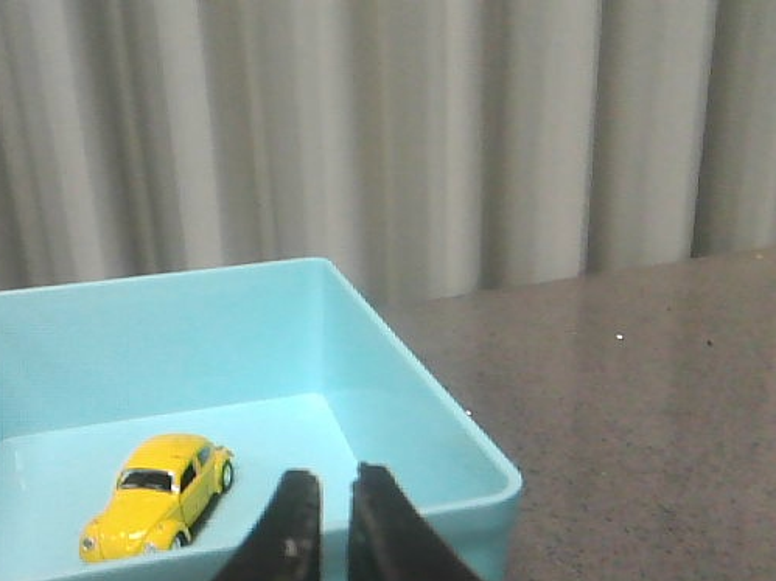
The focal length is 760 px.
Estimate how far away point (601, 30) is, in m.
0.721
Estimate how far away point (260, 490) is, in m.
0.432
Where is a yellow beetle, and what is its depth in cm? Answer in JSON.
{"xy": [157, 494], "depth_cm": 37.2}
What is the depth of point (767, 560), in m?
0.362
